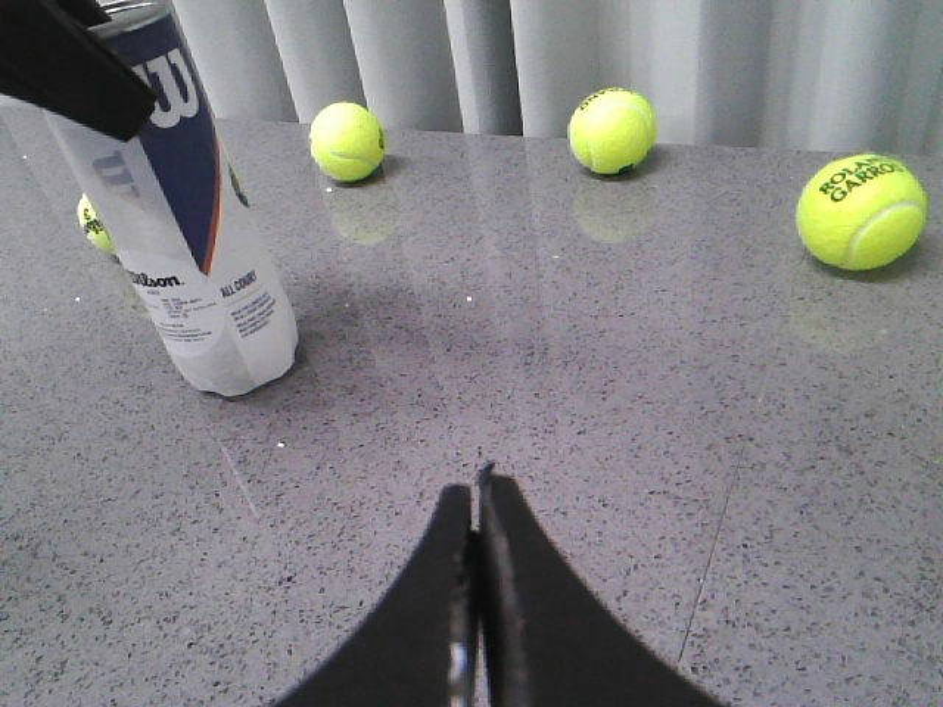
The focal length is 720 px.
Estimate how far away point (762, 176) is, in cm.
56.3
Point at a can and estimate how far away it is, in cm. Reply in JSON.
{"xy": [165, 192], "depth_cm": 34.0}
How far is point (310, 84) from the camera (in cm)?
79.5
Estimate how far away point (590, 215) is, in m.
0.552
